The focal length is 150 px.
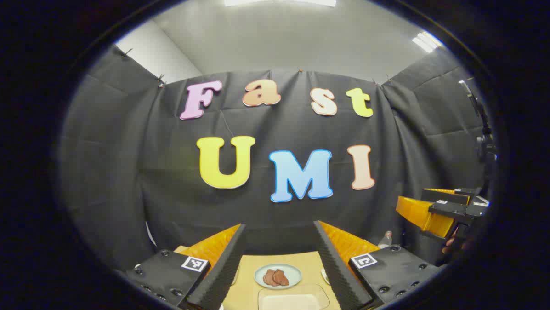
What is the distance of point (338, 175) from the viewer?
2.735 feet

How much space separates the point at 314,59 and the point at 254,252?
2.805m

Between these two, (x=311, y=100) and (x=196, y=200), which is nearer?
(x=196, y=200)

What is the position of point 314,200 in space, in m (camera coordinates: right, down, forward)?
(0.235, 0.303, 0.809)

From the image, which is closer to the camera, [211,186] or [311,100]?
[211,186]

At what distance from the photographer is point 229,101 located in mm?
898

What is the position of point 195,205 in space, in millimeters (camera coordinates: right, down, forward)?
(-493, 348, 761)

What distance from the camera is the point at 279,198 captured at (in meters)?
0.809

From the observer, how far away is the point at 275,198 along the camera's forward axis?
2.650 feet

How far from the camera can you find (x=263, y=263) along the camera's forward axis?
23.07 inches

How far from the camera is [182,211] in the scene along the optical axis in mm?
738

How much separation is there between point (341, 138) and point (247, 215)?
2.580 feet

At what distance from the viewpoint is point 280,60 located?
1.981 metres

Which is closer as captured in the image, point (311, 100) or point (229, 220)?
point (229, 220)

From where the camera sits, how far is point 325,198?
2.661 feet

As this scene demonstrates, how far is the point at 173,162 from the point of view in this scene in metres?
0.789

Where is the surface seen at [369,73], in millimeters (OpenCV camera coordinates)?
(1625, -1619, 1766)

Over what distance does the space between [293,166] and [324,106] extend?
51.1cm

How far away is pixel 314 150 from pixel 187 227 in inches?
39.09

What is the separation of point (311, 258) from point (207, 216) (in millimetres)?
678

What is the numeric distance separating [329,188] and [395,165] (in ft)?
1.729
